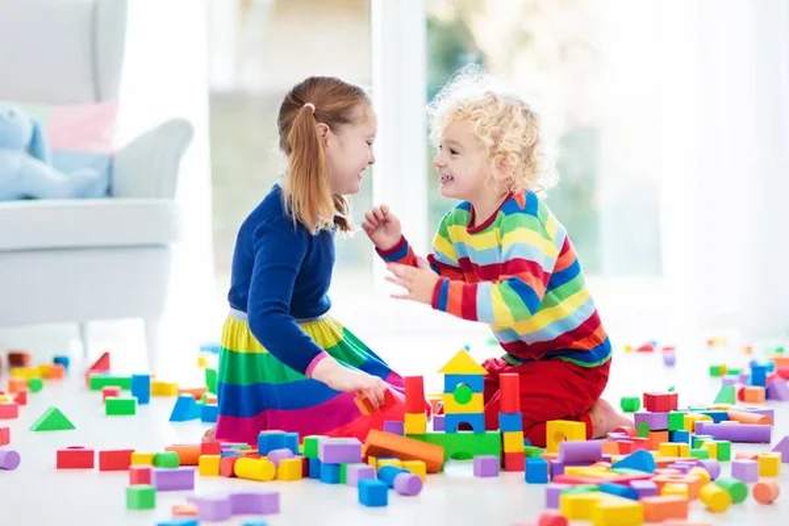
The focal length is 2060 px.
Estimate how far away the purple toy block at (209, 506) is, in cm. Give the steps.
Edge pixels: (187, 500), (230, 500)
Real span ≈ 5.7 cm
Span in pixels = 230 - 187 = 43 px
Depth = focal length · real span / span in pixels = 2060 · 5.7 / 43 = 273.1 cm
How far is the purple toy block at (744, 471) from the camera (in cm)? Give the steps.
Edge pixels: (730, 471), (758, 471)
Real span ≈ 4.0 cm
Span in pixels = 758 - 730 = 28 px
Depth = focal length · real span / span in pixels = 2060 · 4.0 / 28 = 294.3 cm
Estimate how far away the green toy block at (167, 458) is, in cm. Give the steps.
Edge pixels: (153, 460), (179, 460)
Real span ≈ 3.9 cm
Span in pixels = 179 - 153 = 26 px
Depth = focal length · real span / span in pixels = 2060 · 3.9 / 26 = 309.0 cm
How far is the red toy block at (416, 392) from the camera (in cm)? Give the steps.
Edge pixels: (415, 375), (416, 413)
Real span ≈ 5.7 cm
Span in pixels = √((416 - 415)² + (413 - 375)²) = 38 px
Depth = focal length · real span / span in pixels = 2060 · 5.7 / 38 = 309.0 cm
